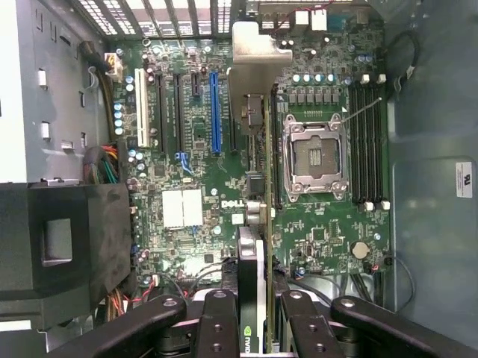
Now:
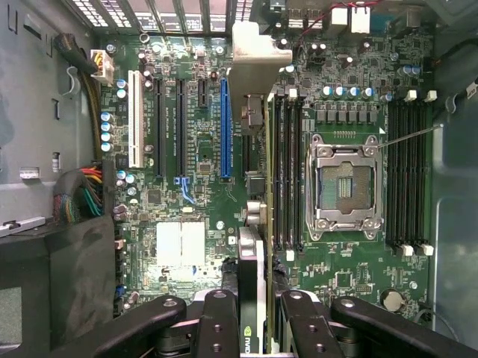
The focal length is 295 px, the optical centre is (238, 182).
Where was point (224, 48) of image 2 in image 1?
[211, 48]
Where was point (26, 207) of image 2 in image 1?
[66, 170]
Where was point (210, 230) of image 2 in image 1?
[206, 196]
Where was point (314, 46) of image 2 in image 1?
[284, 42]
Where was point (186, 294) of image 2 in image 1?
[188, 250]
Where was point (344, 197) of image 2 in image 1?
[315, 165]
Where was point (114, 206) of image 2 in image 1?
[127, 179]
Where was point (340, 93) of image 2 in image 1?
[307, 80]
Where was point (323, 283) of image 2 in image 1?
[302, 238]
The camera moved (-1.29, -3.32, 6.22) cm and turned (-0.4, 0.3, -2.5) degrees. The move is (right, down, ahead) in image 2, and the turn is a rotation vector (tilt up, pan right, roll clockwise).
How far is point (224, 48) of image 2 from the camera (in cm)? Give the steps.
Same point in image 1: (211, 48)
Lens distortion: small
Corrected for the turn = (211, 48) rotated by (0.4, -0.3, 2.5) degrees = (215, 44)
Shift in x = 215 − 224 = -9 px, too small to triangulate
Depth ≈ 27.6 cm
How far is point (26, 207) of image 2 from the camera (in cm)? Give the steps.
Same point in image 1: (66, 170)
Lens distortion: small
Corrected for the turn = (66, 170) rotated by (0.4, -0.3, 2.5) degrees = (65, 160)
Shift in y = 160 − 207 = -47 px
Pixels from centre = 160 − 182 = -22 px
Depth = (focal length × move down − pixels from centre × move ahead) ÷ shift = (295 × (-3.32) − (-22) × 6.22) ÷ (-47) = (-979.4 − (-136.84)) ÷ (-47) = -842.56 ÷ (-47) = 17.9 cm
